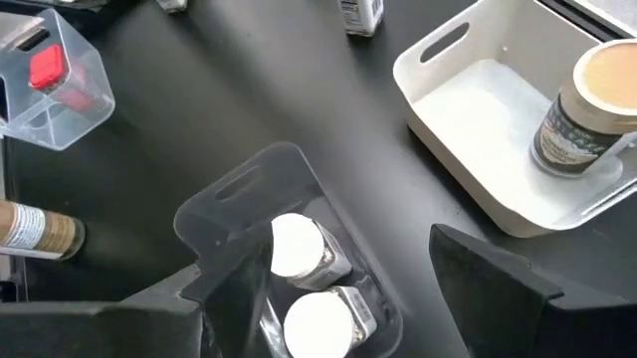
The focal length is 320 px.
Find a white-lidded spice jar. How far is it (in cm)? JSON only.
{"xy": [591, 115], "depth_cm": 21.2}
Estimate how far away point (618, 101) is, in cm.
19.7
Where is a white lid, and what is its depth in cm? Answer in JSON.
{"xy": [319, 321], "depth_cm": 19.7}
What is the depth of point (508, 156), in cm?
31.4
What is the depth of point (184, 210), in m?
0.297
